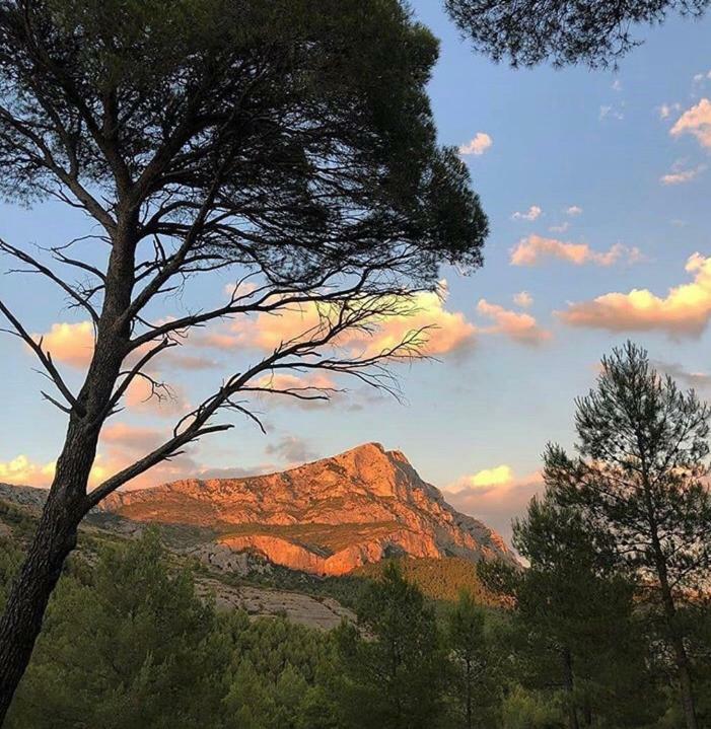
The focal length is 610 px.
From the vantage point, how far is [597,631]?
13641 millimetres

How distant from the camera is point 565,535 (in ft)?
51.0

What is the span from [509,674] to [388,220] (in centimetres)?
1774

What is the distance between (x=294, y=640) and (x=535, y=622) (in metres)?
30.5

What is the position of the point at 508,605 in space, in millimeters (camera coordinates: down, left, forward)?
(8099, -5138, 20484)

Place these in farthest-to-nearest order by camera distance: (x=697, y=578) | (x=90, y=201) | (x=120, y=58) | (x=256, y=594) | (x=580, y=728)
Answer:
1. (x=256, y=594)
2. (x=580, y=728)
3. (x=697, y=578)
4. (x=90, y=201)
5. (x=120, y=58)

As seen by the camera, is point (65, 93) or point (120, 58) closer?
point (120, 58)

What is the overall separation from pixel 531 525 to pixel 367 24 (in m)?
16.9

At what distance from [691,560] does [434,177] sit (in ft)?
35.0

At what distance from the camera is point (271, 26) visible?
5.44m

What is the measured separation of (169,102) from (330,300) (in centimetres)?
256

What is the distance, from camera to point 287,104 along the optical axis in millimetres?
6176

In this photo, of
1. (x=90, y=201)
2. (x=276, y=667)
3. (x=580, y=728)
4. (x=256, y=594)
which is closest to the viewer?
(x=90, y=201)

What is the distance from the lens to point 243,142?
21.0 ft

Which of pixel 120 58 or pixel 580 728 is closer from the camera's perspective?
pixel 120 58

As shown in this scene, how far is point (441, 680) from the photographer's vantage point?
18.1m

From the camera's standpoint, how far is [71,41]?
6.09 m

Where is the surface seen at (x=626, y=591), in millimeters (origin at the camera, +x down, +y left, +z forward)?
(4971, -5925, 13359)

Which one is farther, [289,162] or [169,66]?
[289,162]

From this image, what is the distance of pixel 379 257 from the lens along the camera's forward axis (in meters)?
7.20

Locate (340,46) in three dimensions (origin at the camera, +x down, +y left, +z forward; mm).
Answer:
(-3003, 143, 5758)

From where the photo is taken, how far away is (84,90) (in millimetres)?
6375

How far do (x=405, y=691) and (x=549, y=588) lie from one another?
16.7 ft
